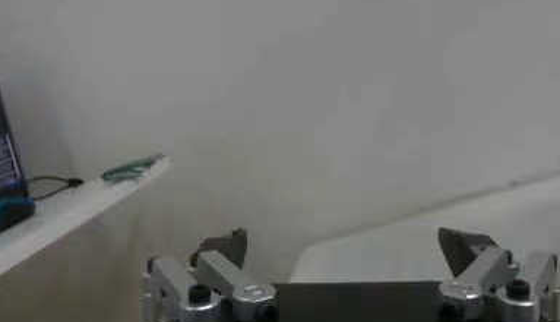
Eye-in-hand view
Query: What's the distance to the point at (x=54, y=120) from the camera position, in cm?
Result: 83.3 centimetres
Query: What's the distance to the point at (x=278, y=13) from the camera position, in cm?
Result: 68.9 centimetres
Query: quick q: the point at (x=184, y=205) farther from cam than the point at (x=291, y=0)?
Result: yes
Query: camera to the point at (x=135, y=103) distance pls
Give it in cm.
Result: 78.6 centimetres
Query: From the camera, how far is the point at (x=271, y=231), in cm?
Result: 78.8 centimetres
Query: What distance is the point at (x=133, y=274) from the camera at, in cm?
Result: 88.0 centimetres
